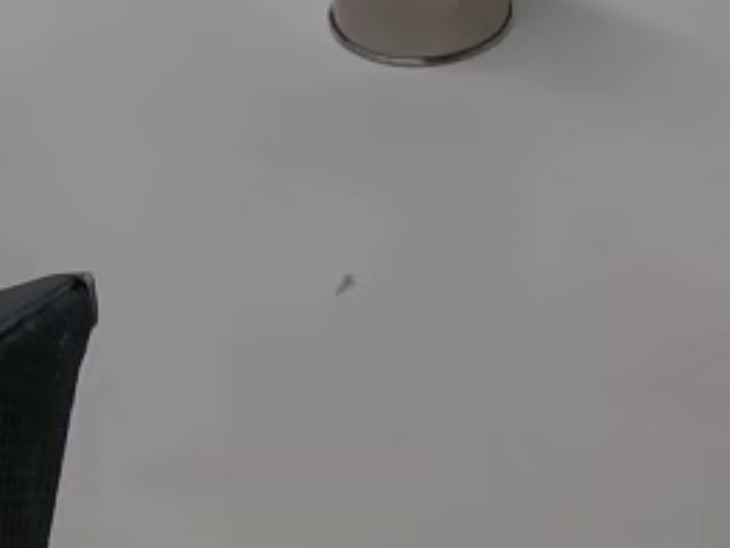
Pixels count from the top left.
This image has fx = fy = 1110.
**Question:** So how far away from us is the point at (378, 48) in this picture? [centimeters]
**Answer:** Around 32.5 centimeters.

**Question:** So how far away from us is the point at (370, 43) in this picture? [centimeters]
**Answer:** Around 32.5 centimeters.

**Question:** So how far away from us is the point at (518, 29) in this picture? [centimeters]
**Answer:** Around 33.5 centimeters.

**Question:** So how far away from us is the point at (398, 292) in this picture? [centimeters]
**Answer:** Around 26.0 centimeters.

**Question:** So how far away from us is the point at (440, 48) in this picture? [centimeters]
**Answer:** Around 32.1 centimeters.

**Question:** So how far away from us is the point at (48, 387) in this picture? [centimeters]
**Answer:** Around 8.9 centimeters.

